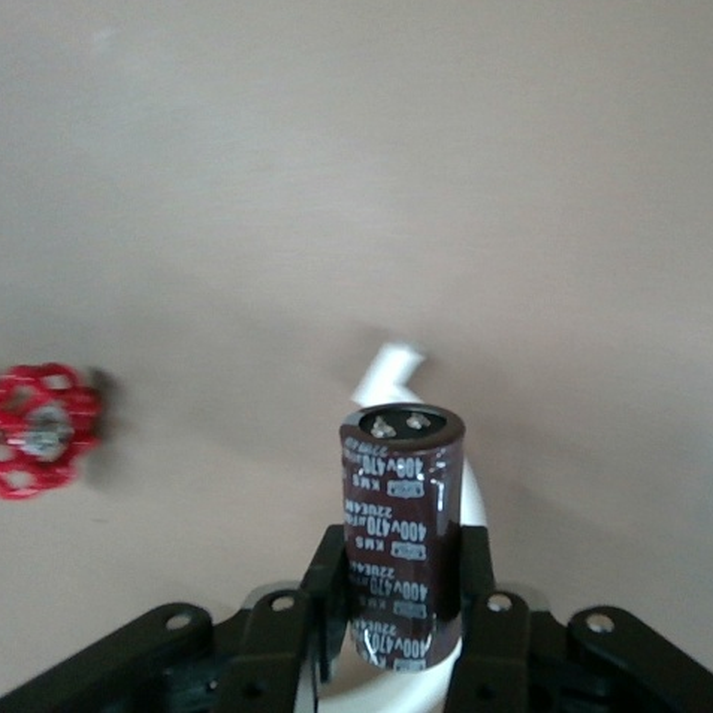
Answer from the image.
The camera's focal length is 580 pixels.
Suppose the red-handled brass valve got nudged directly toward the capacitor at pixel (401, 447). Would it move to the right or left in the image?

right

If the red-handled brass valve were perfectly sharp in this shot, would any blur on the capacitor come from it being in front of the focus or behind the focus?

in front of the focus

Relative to the red-handled brass valve, does the capacitor belong to the background or the foreground of the shot?

the foreground

In the picture, if the capacitor slid a little to the left, would the sideways gap between the capacitor and the red-handled brass valve widen?

no

